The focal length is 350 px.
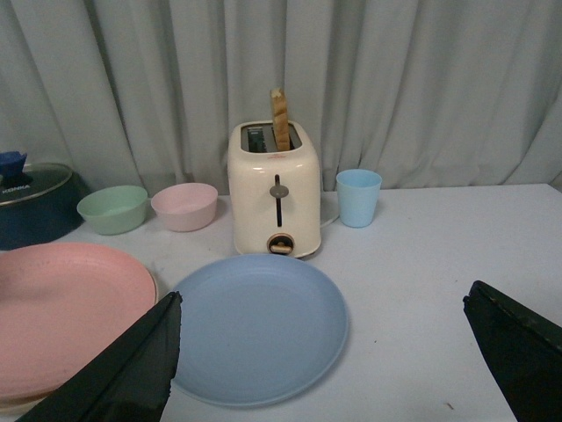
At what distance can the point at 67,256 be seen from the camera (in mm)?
518

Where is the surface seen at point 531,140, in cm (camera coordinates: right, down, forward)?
(49.5, -14.9, 68.5)

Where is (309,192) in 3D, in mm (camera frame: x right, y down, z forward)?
(39, -31, 483)

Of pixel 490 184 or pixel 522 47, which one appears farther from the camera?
pixel 490 184

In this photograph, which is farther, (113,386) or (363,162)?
(363,162)

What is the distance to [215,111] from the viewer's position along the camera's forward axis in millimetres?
615

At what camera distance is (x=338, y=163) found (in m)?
0.695

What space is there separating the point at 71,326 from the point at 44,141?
1.296 ft

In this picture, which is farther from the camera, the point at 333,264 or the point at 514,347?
the point at 333,264

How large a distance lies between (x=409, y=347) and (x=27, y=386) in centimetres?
41.4

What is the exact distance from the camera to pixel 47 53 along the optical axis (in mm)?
549

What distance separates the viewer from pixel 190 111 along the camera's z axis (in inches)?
24.12

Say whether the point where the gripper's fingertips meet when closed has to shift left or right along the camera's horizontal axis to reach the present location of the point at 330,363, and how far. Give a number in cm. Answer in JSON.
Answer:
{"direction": "right", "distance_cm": 4.3}

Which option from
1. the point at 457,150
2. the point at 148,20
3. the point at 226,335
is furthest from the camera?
the point at 457,150

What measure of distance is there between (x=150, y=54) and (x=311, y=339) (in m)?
0.496

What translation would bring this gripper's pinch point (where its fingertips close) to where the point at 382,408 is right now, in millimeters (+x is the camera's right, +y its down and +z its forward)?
(91, 166, 239)

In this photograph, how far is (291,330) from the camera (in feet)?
1.378

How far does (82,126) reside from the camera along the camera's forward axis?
623mm

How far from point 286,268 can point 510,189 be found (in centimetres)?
55.0

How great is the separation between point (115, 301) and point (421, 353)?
390mm

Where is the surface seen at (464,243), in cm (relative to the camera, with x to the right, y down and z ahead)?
(30.2, 4.7, 57.3)

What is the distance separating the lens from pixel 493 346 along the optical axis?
86 millimetres

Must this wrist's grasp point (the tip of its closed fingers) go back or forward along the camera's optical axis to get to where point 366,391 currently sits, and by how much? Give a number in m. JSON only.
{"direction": "forward", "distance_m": 0.253}

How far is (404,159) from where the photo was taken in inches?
27.39

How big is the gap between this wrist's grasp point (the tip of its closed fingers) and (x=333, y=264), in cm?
44.4

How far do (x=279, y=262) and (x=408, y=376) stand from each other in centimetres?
21.8

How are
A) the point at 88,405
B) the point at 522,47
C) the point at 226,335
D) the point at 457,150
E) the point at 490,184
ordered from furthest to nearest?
1. the point at 490,184
2. the point at 457,150
3. the point at 522,47
4. the point at 226,335
5. the point at 88,405
